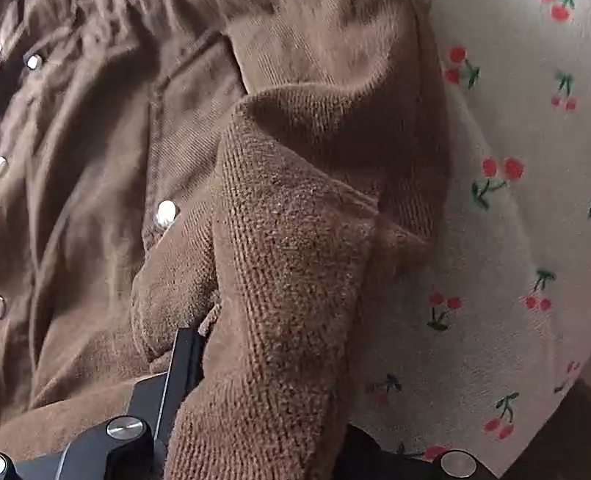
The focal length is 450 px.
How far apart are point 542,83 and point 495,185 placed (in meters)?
0.043

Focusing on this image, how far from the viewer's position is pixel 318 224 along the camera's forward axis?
9.5 centimetres

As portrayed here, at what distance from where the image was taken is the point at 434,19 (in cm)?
15.8

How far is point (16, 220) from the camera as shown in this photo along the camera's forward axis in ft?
0.987

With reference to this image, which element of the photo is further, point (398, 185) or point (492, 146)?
point (492, 146)

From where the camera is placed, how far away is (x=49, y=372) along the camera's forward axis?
23.0cm

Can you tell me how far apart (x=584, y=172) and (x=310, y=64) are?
0.109m

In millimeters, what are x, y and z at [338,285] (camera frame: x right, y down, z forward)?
(9, 9, 89)

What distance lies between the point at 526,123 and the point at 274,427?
133mm

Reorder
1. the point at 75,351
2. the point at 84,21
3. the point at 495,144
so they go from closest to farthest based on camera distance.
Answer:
the point at 495,144 < the point at 75,351 < the point at 84,21

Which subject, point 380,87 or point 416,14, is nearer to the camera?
point 380,87

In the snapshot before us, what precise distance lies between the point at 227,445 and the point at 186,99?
0.623ft

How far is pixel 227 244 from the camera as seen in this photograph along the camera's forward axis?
0.096 m

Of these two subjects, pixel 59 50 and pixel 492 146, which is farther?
pixel 59 50

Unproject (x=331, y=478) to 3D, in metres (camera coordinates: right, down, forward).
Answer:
(0.008, 0.043, 0.074)

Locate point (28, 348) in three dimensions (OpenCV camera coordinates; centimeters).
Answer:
(-17.3, 7.5, 25.6)

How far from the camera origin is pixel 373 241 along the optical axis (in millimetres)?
98

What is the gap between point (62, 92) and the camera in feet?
0.910

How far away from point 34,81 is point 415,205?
13.63 inches

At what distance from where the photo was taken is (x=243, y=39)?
0.197 metres

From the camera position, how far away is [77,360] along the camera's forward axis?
21.2 cm

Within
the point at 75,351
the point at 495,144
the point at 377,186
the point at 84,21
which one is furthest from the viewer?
the point at 84,21

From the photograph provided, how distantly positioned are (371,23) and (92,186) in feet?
0.603
